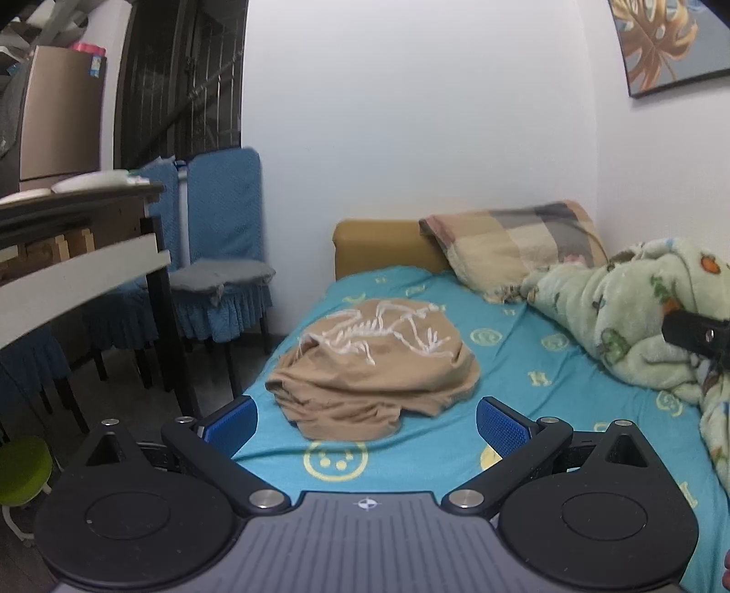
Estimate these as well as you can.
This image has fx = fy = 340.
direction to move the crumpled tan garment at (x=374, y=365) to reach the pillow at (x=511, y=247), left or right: right
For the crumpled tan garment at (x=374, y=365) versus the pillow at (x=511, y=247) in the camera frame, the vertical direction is down.
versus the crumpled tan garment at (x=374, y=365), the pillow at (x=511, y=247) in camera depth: farther
